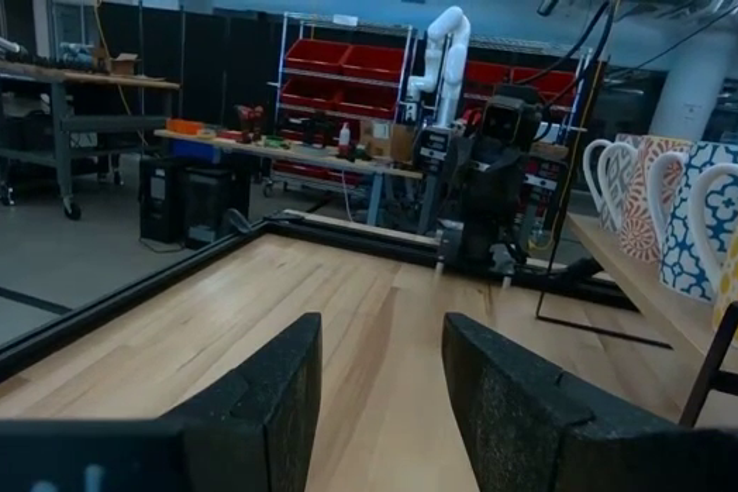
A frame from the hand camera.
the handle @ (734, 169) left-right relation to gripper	Right.
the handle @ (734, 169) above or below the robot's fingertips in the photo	Above.
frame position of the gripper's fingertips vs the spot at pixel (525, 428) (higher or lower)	Higher.
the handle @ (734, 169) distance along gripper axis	177 millimetres.
